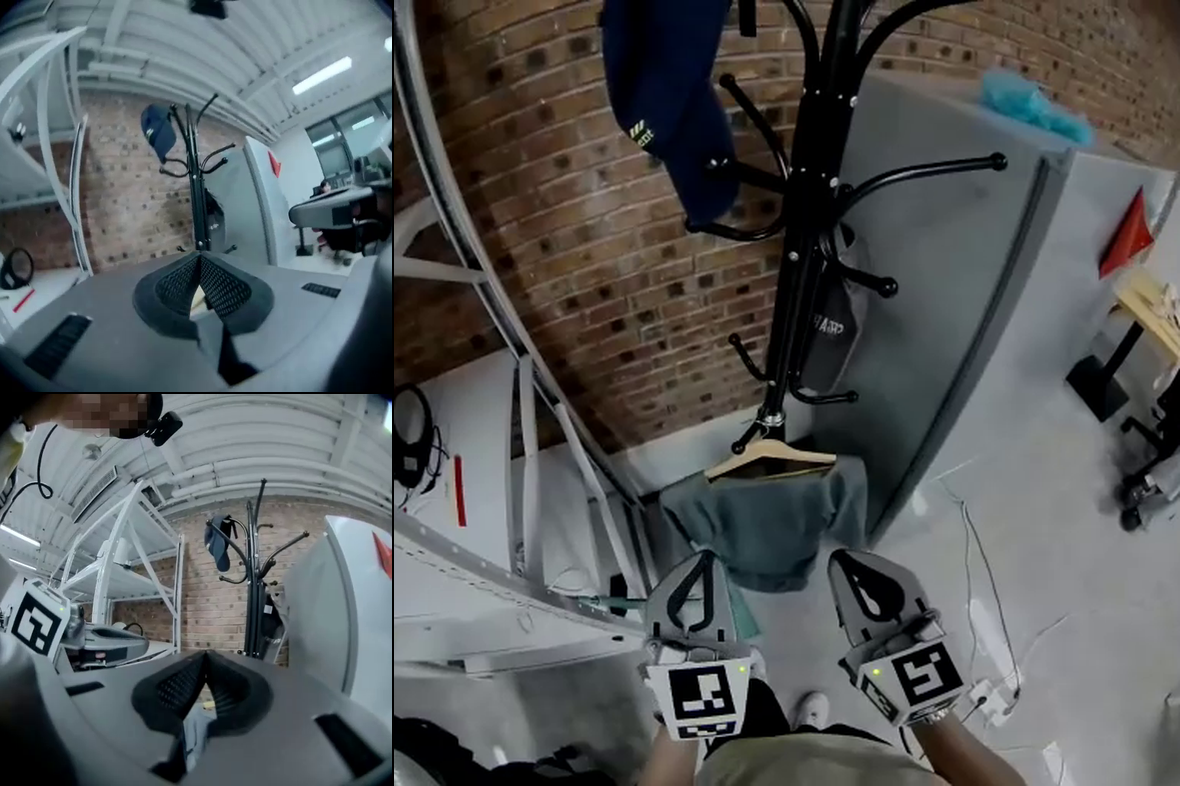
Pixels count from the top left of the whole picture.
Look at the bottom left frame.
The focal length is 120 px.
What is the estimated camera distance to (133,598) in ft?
3.481

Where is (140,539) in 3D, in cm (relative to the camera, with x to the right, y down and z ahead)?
(-46.6, -41.9, 87.9)

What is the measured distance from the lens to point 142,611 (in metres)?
1.113

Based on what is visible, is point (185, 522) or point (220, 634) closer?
point (220, 634)

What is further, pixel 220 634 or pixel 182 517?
pixel 182 517

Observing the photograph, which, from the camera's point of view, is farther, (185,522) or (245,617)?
(185,522)

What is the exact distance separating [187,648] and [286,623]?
77.5 cm

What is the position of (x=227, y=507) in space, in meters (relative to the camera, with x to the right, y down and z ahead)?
(0.324, -0.896, 1.053)

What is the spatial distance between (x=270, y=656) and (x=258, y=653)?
4.6 centimetres

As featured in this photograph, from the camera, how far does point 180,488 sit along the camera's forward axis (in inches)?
41.09

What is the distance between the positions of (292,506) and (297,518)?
185 mm

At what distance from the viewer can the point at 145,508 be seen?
1.277 m

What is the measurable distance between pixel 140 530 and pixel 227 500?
3.283 ft

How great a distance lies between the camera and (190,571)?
3.355 ft

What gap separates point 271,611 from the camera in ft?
1.289

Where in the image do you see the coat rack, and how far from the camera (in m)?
[252, 584], 0.362 m

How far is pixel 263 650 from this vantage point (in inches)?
14.50

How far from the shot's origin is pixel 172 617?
3.222 feet
